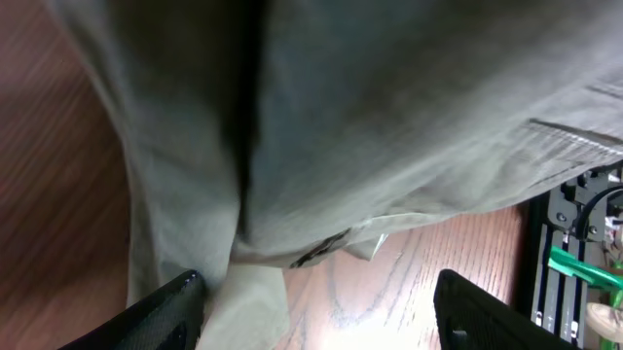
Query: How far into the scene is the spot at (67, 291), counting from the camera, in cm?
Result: 25
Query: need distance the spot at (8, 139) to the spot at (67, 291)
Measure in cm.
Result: 14
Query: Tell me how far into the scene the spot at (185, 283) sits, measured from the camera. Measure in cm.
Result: 8
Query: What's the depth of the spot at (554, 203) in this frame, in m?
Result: 0.32
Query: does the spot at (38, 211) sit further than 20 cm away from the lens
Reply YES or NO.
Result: YES
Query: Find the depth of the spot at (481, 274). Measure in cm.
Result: 32
